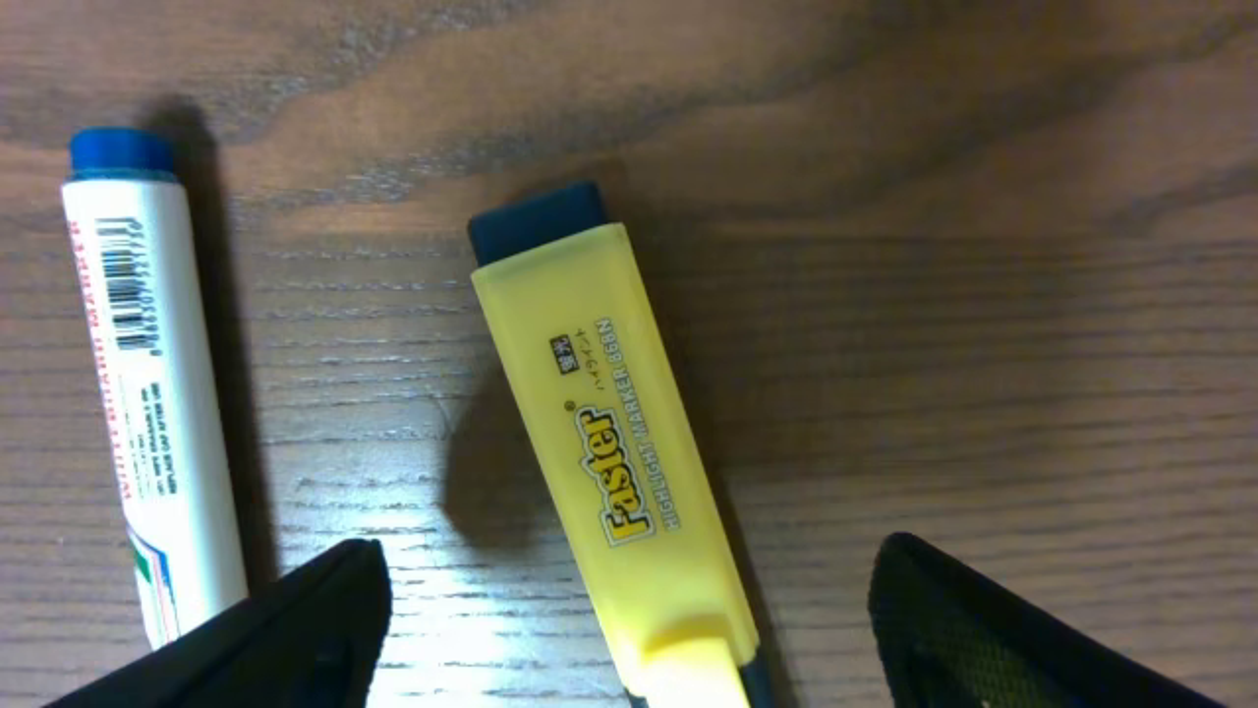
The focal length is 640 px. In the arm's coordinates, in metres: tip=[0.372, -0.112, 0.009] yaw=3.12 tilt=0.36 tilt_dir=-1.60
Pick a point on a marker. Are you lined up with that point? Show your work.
Marker: pixel (124, 197)
Where the gripper would land: (621, 568)
Error right in the picture ≈ -0.078 m
Error up in the picture ≈ 0.058 m
Picture right, in the arm's axes = (cos(yaw), sin(yaw)) = (cos(3.12), sin(3.12)) = (-1.000, 0.022)
Picture up, in the arm's axes = (-sin(yaw), cos(yaw)) = (-0.022, -1.000)
Move = error right · picture right + error up · picture up = -0.078 · (-1.000, 0.022) + 0.058 · (-0.022, -1.000) = (0.077, -0.060) m
Target = tip + move = (0.372, -0.112) + (0.077, -0.060) = (0.449, -0.172) m
Length of the move = √(0.077² + (-0.060)²) = 0.098 m
Lined up (within 0.02 m)? 0.098 ≥ 0.02, so no
